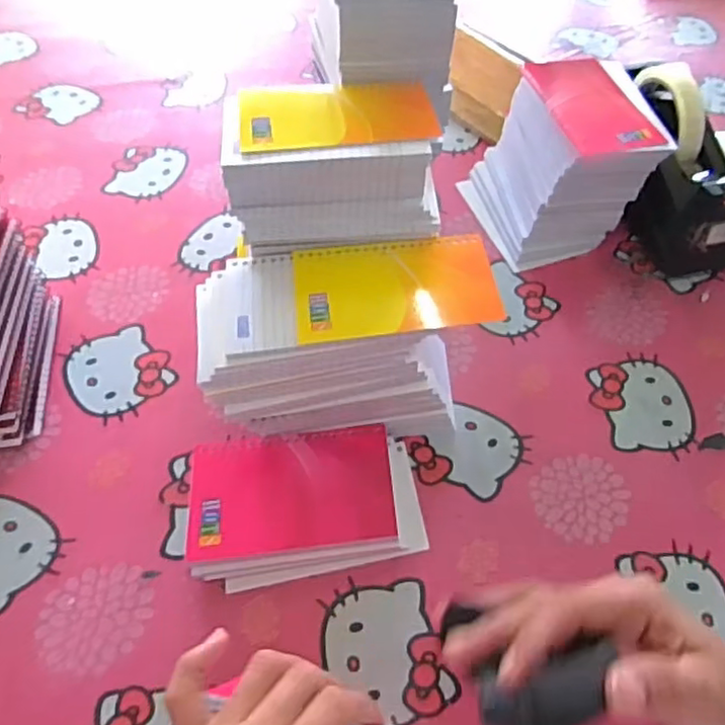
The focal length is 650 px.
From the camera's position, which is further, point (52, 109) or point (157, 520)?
point (52, 109)

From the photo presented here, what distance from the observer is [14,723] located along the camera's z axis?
0.40 m

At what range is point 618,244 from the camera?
58.3 cm

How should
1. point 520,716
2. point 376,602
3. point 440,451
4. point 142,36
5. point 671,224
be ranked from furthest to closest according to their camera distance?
point 142,36
point 671,224
point 440,451
point 376,602
point 520,716

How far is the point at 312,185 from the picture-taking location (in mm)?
423

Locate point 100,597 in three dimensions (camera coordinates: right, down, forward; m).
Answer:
(-0.160, 0.144, 0.437)

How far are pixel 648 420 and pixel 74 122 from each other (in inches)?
25.97

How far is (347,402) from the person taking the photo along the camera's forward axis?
45.0cm

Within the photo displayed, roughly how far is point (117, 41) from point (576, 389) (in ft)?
2.40

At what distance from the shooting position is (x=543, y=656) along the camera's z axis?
275mm

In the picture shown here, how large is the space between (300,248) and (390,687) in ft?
0.92

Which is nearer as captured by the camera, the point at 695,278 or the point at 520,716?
the point at 520,716

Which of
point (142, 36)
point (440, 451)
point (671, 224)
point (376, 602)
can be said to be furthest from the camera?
point (142, 36)

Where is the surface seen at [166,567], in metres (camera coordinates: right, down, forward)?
(-0.123, 0.129, 0.445)

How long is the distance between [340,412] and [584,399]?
190 millimetres

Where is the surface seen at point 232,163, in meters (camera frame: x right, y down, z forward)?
(-0.079, -0.125, 0.405)

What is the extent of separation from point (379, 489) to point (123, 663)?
0.18 m

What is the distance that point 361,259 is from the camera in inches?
17.43

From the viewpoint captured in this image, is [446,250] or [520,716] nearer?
[520,716]

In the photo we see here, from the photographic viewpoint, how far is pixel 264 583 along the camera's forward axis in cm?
43.4

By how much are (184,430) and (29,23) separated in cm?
69.5

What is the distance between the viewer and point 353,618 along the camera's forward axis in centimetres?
42.0

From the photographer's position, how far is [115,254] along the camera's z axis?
0.61 meters
